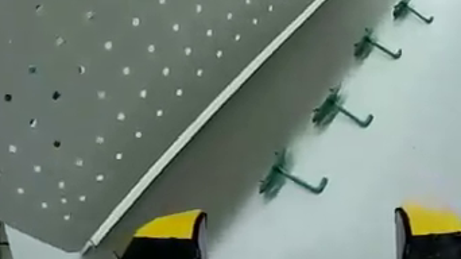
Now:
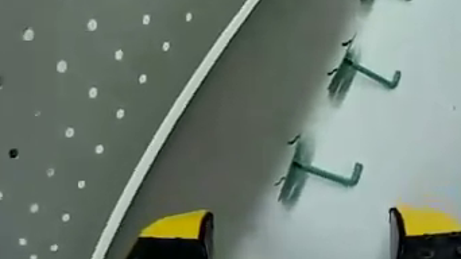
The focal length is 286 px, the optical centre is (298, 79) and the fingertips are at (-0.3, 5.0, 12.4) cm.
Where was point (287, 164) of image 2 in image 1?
[270, 167]
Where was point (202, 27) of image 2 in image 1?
[208, 83]
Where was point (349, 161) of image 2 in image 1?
[319, 175]
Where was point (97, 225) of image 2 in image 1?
[102, 213]
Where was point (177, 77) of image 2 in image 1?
[182, 118]
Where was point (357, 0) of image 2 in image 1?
[351, 56]
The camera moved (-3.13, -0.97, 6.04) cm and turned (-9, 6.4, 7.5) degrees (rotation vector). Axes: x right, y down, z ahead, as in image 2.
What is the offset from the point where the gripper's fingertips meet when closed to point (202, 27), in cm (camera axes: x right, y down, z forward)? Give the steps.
In image 1: (208, 83)
Lens distortion: too large to triangulate
Depth ≈ 19.6 cm
Right of the camera ≈ -6.9 cm
Down from the camera ≈ -3.7 cm
Offset = (right, down, depth) − fingertips = (-6.9, -3.7, 19.6) − (-0.3, 5.0, 12.4) = (-6.6, -8.7, 7.2) cm
Would closing now pinch that exact spot? no
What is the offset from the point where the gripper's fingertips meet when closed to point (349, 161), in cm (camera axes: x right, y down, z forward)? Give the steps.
In image 1: (319, 175)
Lens distortion: small
With the camera's turn undone = (319, 175) rotated by (9, -6.4, -7.5) degrees = (296, 126)
Disparity in x = 296 − 349 = -53 px
Pixels from centre = 296 − 298 = -2 px
Depth = (focal length × move right − pixels from centre × move ahead) ÷ disparity = (286 × (-3.13) − (-2) × 6.04) ÷ (-53) = (-895.18 − (-12.08)) ÷ (-53) = -883.1 ÷ (-53) = 16.7 cm
Right of the camera ≈ 3.1 cm
Down from the camera ≈ 5.0 cm
Offset = (right, down, depth) − fingertips = (3.1, 5.0, 16.7) − (-0.3, 5.0, 12.4) = (3.4, 0.0, 4.3) cm
Would closing now pinch that exact spot? no
